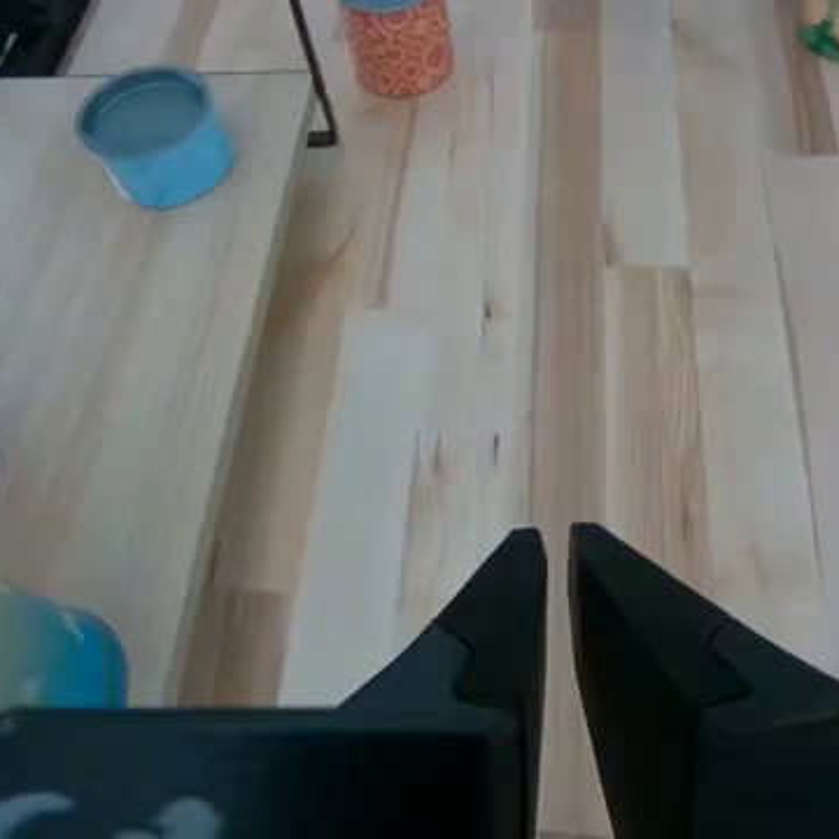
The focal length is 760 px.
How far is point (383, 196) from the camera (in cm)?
43.0
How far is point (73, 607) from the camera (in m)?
0.282
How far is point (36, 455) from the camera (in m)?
0.312
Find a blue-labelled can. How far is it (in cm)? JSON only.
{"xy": [152, 129], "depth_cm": 35.9}
